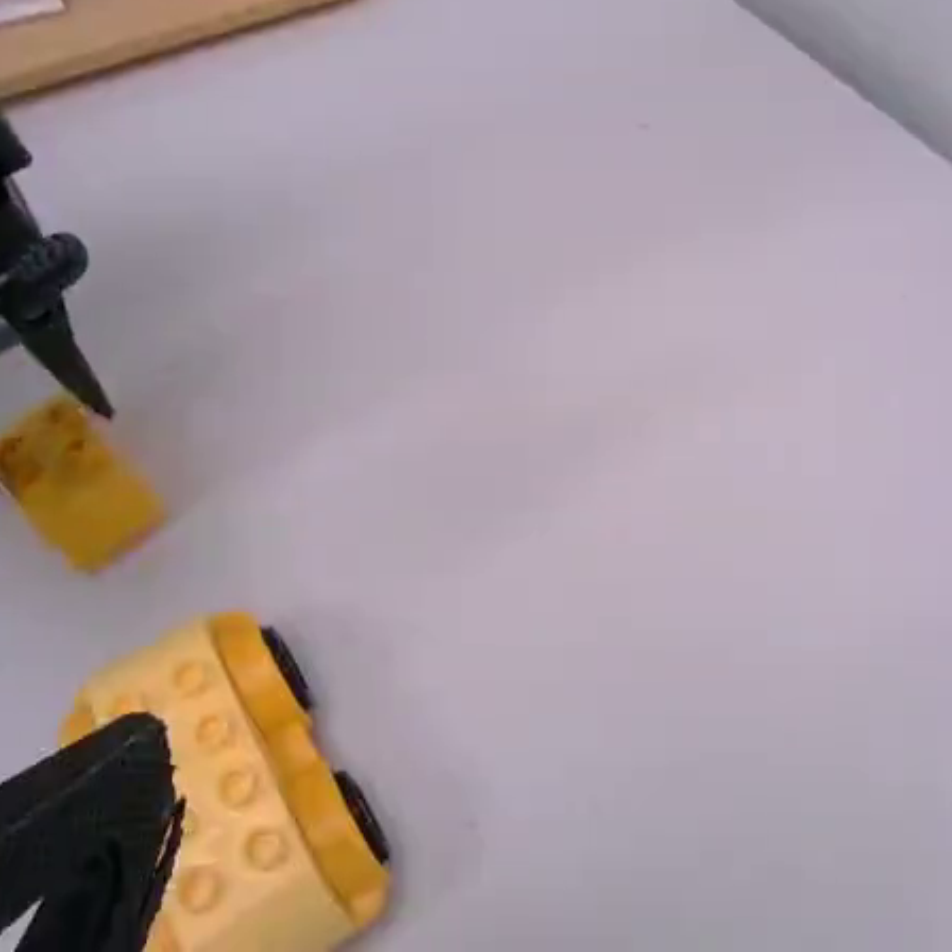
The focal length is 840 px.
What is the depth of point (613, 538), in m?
0.285
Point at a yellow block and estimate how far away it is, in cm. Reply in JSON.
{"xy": [88, 504], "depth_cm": 26.0}
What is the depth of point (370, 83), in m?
0.409
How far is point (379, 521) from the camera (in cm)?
28.5
